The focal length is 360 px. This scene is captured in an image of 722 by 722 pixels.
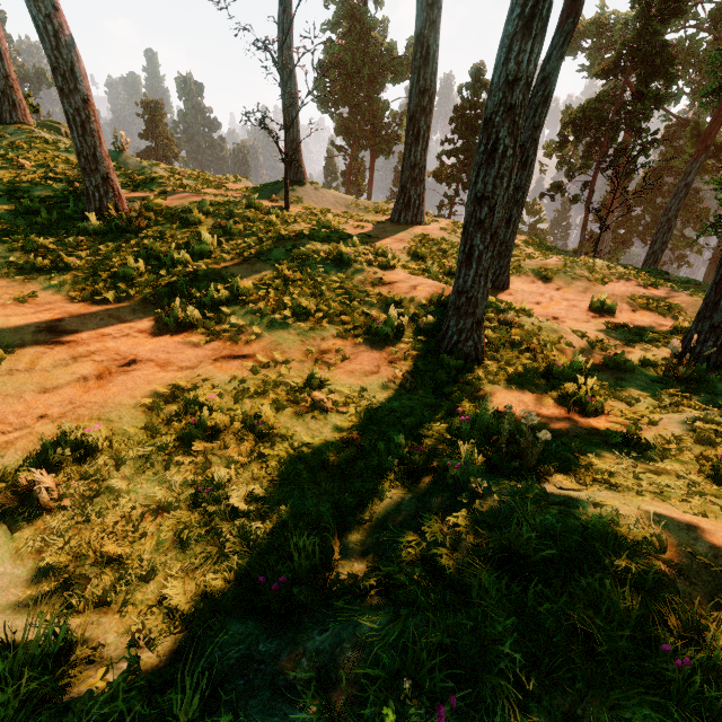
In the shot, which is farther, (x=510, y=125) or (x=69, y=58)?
(x=69, y=58)

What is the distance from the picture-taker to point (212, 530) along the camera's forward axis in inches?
132

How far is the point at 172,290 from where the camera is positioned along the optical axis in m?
7.83

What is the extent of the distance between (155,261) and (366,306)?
206 inches

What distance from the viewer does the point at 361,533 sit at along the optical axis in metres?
3.35

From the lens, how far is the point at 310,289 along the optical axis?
823cm

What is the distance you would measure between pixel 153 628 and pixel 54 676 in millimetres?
562

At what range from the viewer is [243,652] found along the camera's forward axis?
6.99ft

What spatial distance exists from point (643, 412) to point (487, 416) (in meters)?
3.09

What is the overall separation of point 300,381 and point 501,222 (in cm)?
393

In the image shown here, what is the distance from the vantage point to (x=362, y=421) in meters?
4.86

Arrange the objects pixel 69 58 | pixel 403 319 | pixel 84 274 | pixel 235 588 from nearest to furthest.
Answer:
pixel 235 588, pixel 403 319, pixel 84 274, pixel 69 58

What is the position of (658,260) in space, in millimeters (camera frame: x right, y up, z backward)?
(20573, 6988, -24984)

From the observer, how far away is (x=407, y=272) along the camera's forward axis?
991 cm

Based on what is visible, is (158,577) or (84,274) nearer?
(158,577)

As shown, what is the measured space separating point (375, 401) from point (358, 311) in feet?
10.00

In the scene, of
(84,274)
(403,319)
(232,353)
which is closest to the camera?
(232,353)

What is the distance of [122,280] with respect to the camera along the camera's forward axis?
7926mm

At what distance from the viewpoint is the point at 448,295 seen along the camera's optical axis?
25.1ft

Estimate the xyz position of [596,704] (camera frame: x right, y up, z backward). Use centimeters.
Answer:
(109, -159, -167)

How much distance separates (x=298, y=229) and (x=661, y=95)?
34597 millimetres

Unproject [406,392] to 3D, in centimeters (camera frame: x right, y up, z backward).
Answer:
(71, -49, -564)

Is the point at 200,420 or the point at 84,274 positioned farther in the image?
the point at 84,274
